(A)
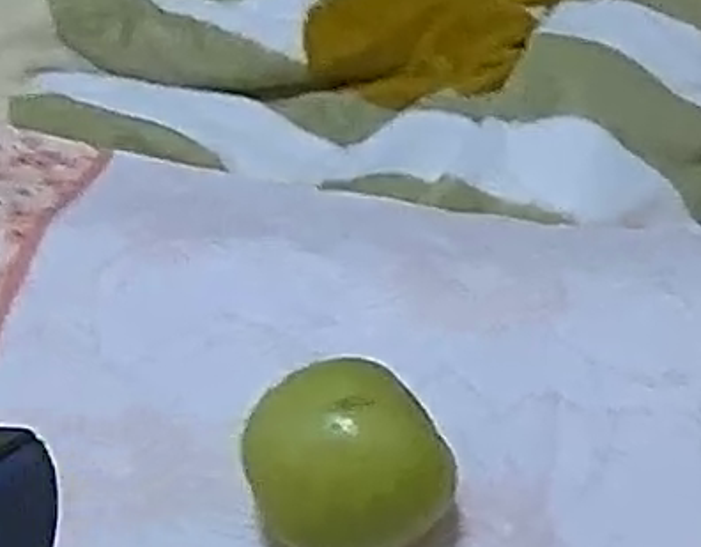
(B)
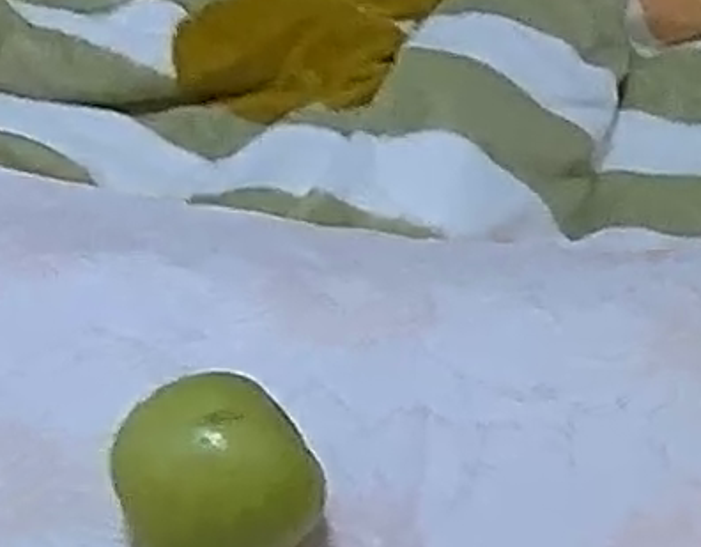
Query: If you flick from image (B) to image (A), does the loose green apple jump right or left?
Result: Right
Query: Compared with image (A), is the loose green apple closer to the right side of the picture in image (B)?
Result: No
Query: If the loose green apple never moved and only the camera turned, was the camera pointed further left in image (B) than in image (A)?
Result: No
